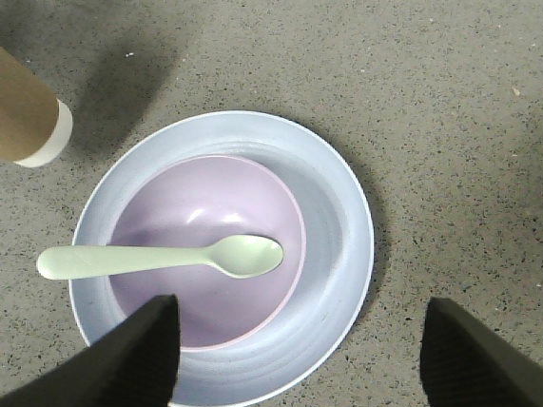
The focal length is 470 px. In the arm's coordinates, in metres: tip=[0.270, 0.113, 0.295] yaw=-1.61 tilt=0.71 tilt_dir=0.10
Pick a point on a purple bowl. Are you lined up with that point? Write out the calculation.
Purple bowl: pixel (207, 199)
Spot straight below the gripper: (333, 359)
Offset right in the image ≈ -0.095 m
Offset up in the image ≈ 0.114 m
Image right, in the arm's axes = (cos(yaw), sin(yaw)) = (cos(-1.61), sin(-1.61)) = (-0.039, -0.999)
Image up, in the arm's axes = (-sin(yaw), cos(yaw)) = (0.999, -0.039)
Move = offset right × image right + offset up × image up = -0.095 × (-0.039, -0.999) + 0.114 × (0.999, -0.039) = (0.118, 0.090) m
Target = tip + move = (0.270, 0.113) + (0.118, 0.090) = (0.388, 0.203) m
Length of the move = √(0.118² + 0.090²) = 0.148 m
Lined up (within 0.02 m)? 0.148 ≥ 0.02, so no
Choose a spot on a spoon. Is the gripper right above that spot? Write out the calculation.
Spoon: pixel (242, 256)
Spot straight below the gripper: (333, 359)
Offset right in the image ≈ -0.066 m
Offset up in the image ≈ 0.070 m
Image right, in the arm's axes = (cos(yaw), sin(yaw)) = (cos(-1.61), sin(-1.61)) = (-0.039, -0.999)
Image up, in the arm's axes = (-sin(yaw), cos(yaw)) = (0.999, -0.039)
Move = offset right × image right + offset up × image up = -0.066 × (-0.039, -0.999) + 0.070 × (0.999, -0.039) = (0.073, 0.063) m
Target = tip + move = (0.270, 0.113) + (0.073, 0.063) = (0.343, 0.176) m
Length of the move = √(0.073² + 0.063²) = 0.096 m
Lined up (within 0.02 m)? 0.096 ≥ 0.02, so no
